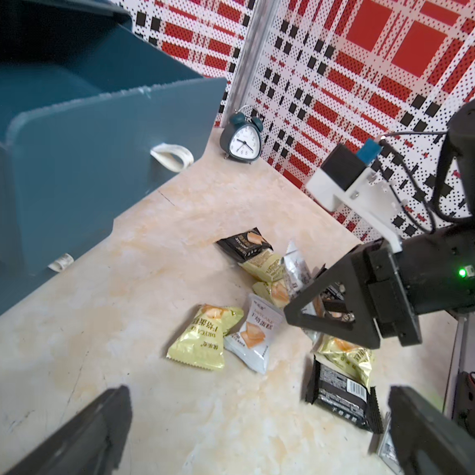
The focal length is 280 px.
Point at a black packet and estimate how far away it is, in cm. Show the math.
Position in the image: (333, 390)
Edges: (310, 379), (380, 413)
Span in the image = √((380 − 310)² + (413 − 379)²) = 78 px
True span ≈ 8.6 cm
Depth = focal length × true span / span in the image = 280 × 8.6 / 78 = 30.9 cm
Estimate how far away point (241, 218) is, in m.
0.501
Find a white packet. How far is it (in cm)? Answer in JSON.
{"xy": [248, 342], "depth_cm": 30.2}
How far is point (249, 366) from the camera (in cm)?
30.1
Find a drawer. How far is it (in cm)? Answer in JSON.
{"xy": [36, 128], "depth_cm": 8.9}
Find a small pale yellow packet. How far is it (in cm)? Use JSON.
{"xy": [196, 349], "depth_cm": 27.3}
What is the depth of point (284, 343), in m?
0.345
